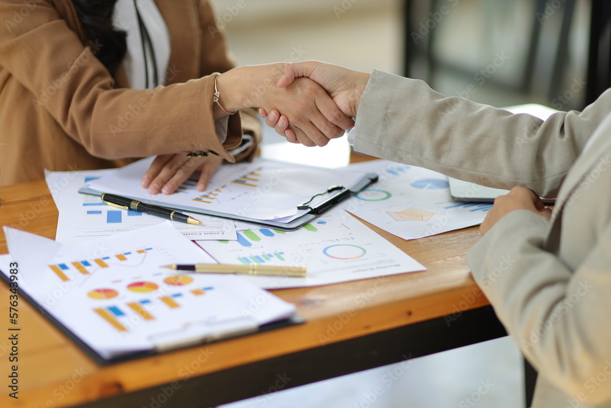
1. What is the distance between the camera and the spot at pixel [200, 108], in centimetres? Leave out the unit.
94.4
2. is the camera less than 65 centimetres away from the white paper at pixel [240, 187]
No.
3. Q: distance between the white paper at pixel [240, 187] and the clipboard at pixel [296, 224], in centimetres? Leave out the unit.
14.2
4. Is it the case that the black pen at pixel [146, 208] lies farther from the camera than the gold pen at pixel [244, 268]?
Yes.
